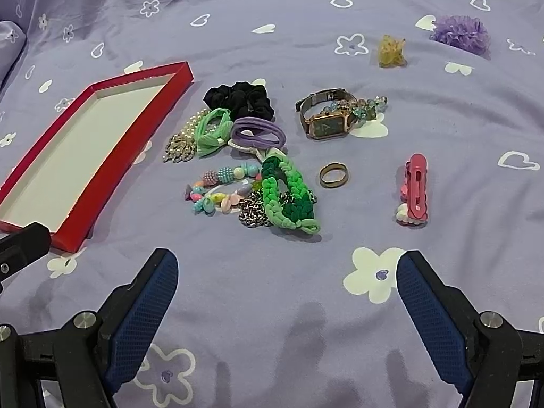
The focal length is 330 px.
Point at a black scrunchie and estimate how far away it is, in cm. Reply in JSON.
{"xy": [243, 98], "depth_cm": 31.8}
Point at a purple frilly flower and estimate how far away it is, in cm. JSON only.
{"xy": [459, 31], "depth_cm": 34.3}
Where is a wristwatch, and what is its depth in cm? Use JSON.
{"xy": [332, 123], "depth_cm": 29.1}
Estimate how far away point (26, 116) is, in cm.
49.1
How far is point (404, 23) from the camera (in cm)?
43.4
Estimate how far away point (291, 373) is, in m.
0.148
